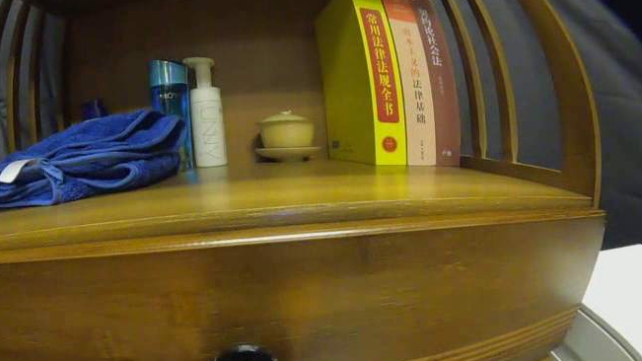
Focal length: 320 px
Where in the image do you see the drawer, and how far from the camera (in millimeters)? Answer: (249, 299), 120 mm
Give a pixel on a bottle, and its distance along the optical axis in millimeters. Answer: (170, 97), 379 mm
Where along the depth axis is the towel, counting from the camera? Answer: 191 mm.
